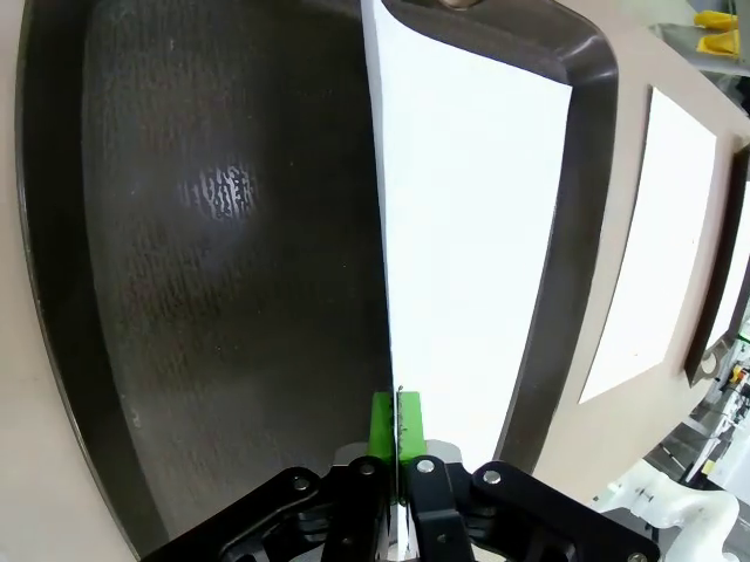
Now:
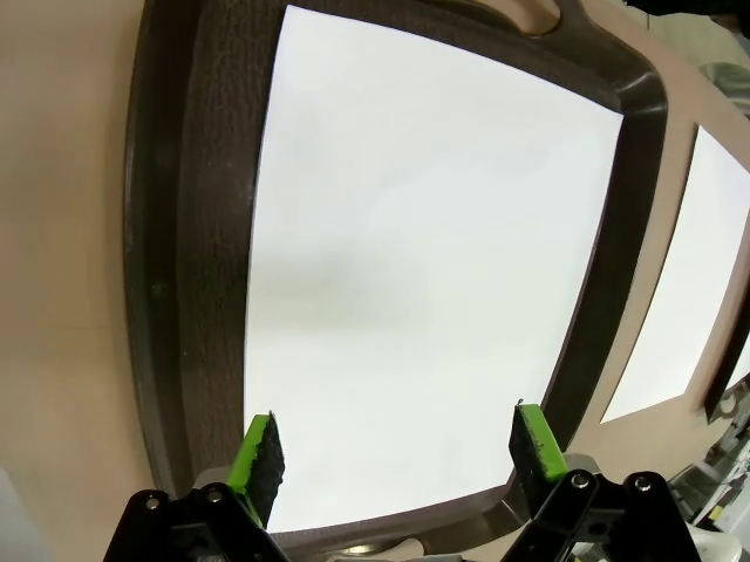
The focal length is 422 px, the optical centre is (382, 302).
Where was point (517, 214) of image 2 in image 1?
[460, 204]
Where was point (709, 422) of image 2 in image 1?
[691, 385]
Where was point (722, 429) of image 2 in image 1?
[705, 388]
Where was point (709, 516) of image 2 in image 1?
[702, 471]
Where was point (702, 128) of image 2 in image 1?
[657, 89]
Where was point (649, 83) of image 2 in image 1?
[596, 47]
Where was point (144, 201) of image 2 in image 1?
[51, 247]
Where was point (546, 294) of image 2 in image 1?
[503, 284]
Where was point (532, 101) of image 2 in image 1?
[466, 79]
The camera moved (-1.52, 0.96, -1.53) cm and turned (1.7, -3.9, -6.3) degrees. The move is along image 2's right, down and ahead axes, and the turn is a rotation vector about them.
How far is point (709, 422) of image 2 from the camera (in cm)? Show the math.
Same point in image 1: (691, 385)
Lens distortion: too large to triangulate
Depth by eye ≈ 50.6 cm
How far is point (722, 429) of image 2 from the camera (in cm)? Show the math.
Same point in image 1: (705, 388)
Lens distortion: too large to triangulate
Depth by eye ≈ 67.4 cm
